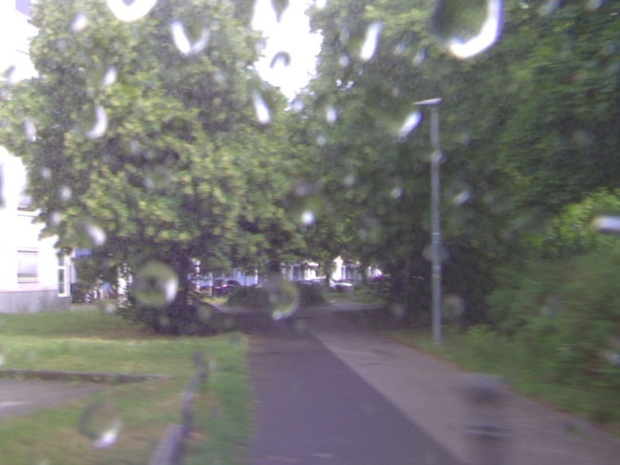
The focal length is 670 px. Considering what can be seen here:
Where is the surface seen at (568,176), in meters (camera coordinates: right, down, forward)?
(3.68, -0.77, 10.53)

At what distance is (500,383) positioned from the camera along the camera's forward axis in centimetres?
937

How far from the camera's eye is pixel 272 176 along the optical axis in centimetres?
1612

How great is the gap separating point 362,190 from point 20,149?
309 inches

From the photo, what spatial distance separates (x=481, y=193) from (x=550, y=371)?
673cm

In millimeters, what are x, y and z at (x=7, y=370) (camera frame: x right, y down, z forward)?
(-4480, 1954, 9375)

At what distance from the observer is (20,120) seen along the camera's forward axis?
1453 cm

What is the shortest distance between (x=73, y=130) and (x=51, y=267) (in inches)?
711

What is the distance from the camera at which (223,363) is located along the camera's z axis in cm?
1066

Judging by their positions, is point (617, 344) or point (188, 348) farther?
point (188, 348)

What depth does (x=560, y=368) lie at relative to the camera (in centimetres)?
862

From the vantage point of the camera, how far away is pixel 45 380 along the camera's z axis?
8.92m

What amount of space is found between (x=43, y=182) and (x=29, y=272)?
1695 centimetres

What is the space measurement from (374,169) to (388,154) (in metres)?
0.80

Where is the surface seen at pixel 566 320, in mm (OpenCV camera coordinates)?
(3115, 1058, 8897)

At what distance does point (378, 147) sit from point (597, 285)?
28.4ft

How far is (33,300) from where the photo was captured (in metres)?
30.6

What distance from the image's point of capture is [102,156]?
14397mm

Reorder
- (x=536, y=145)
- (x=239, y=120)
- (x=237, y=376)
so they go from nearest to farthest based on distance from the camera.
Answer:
(x=237, y=376)
(x=536, y=145)
(x=239, y=120)

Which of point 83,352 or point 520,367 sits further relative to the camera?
point 83,352

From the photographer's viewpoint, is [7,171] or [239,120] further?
[7,171]

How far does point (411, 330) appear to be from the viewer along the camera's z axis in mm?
17665

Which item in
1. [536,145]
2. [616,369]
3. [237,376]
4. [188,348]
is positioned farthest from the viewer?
[188,348]
